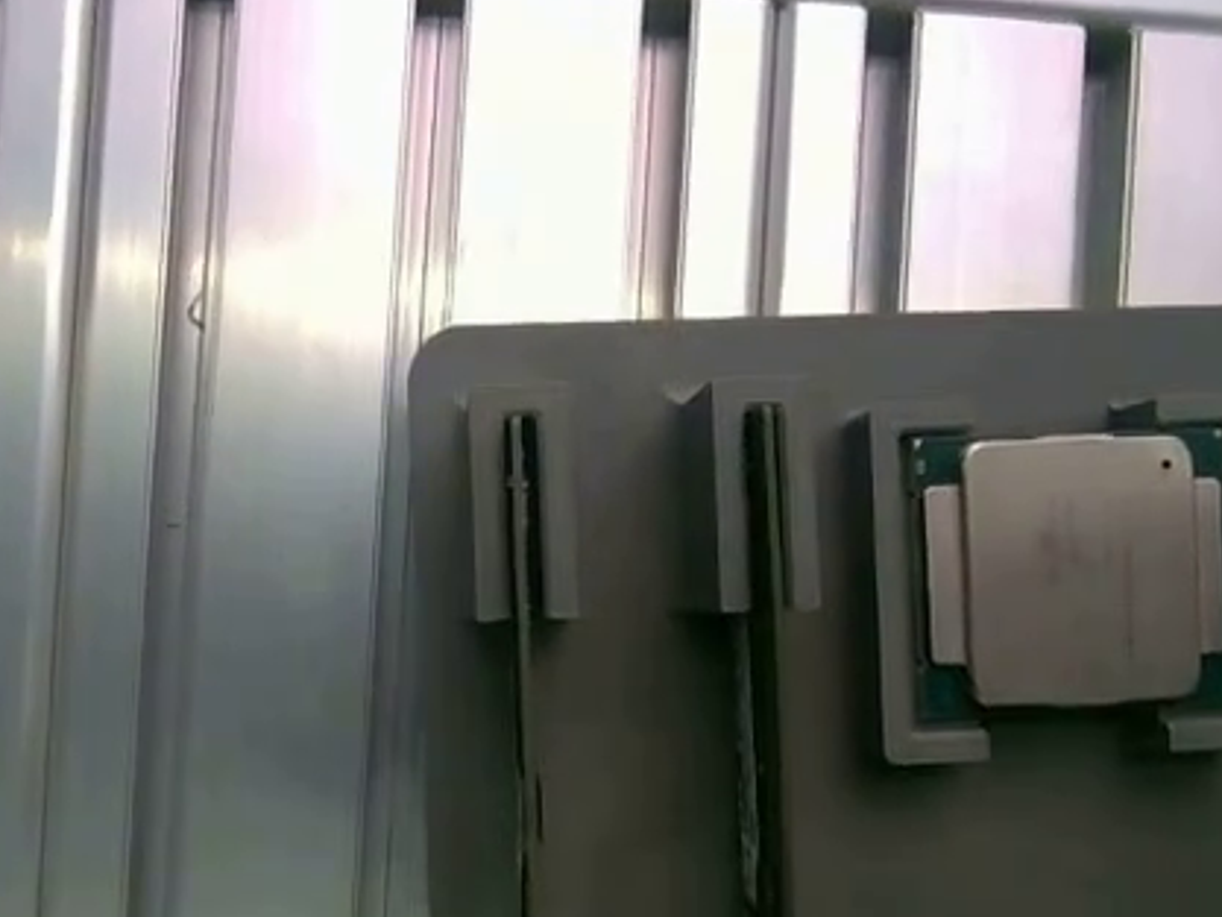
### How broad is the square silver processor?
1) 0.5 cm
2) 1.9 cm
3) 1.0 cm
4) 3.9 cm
4

